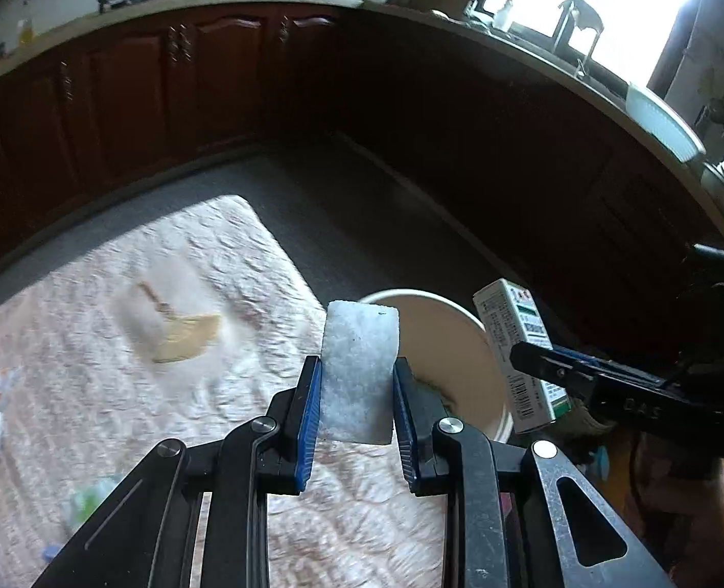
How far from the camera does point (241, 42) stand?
2.772 ft

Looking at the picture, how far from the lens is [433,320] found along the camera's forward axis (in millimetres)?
471

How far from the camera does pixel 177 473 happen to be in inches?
2.12

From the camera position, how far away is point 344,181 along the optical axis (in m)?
1.362

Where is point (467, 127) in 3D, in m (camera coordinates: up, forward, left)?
(0.613, 1.007, -0.394)

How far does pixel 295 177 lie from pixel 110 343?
48.32 inches

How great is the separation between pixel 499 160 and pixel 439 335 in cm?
82.2

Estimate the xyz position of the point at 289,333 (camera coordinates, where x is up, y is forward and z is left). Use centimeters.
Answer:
(-3.4, 26.5, 6.2)

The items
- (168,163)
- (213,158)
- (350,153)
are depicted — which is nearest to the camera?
(168,163)

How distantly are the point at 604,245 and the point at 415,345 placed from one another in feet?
2.671

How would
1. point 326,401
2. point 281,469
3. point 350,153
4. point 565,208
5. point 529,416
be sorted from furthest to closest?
point 350,153, point 565,208, point 529,416, point 326,401, point 281,469

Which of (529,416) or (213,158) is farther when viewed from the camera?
(213,158)

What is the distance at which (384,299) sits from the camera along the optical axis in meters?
0.423

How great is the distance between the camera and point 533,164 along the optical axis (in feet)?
2.918

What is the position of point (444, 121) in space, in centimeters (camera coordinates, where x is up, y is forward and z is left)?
(66.8, 106.4, -32.4)

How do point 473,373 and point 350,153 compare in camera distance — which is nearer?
point 473,373

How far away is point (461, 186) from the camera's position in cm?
116.6

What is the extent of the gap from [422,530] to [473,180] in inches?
46.73

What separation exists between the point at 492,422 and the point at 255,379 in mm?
332

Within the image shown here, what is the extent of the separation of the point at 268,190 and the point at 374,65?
739mm

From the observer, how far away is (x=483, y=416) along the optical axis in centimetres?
42.8

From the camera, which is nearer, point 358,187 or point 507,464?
point 507,464

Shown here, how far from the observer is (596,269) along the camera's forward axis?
0.878 m
